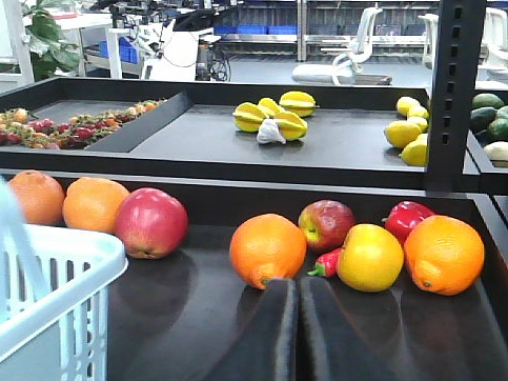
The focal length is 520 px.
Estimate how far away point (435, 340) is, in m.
0.552
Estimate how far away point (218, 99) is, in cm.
157.5
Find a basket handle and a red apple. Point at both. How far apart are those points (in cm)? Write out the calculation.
Basket handle: pixel (2, 213), depth ~ 35.2 cm
Red apple: pixel (153, 221), depth ~ 67.2 cm
Offset in the image plane ~ 3.0 cm
Depth offset = 67.2 - 35.2 = 32.0 cm
Total distance = sqrt(offset in the image plane**2 + depth offset**2) = sqrt(3.0**2 + 32.0**2) = 32.1 cm
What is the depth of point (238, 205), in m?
0.798
